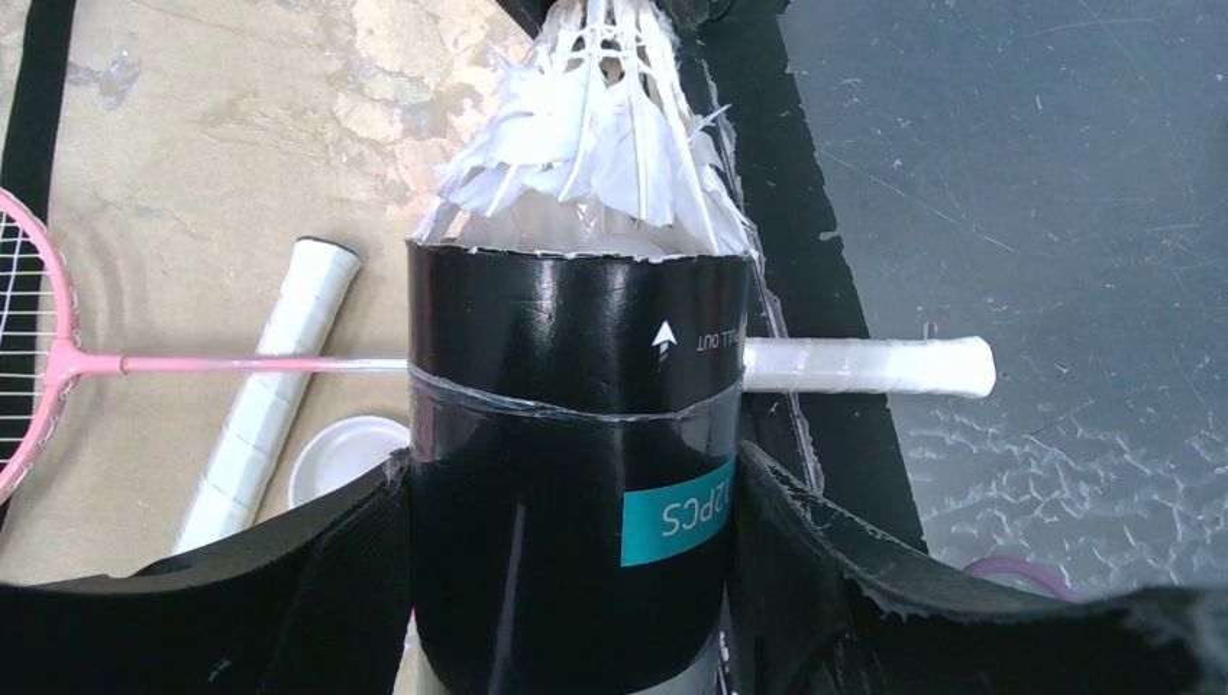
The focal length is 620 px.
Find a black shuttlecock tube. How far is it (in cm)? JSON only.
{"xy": [577, 351], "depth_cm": 9.2}
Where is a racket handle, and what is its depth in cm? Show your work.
Position in the image: (800, 365)
Opposite edges: (869, 340), (869, 391)
Size in pixels = 391 - 340 = 51 px
Actual size ≈ 2.4 cm
Distance from the camera = focal length * actual size / size in pixels = 620 * 2.4 / 51 = 29.2 cm
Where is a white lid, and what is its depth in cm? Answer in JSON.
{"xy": [355, 442], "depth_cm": 29.7}
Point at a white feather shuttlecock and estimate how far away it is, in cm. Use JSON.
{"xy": [585, 167], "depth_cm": 10.2}
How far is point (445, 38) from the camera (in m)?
0.361
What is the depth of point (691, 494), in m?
0.105
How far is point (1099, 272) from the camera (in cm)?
34.1
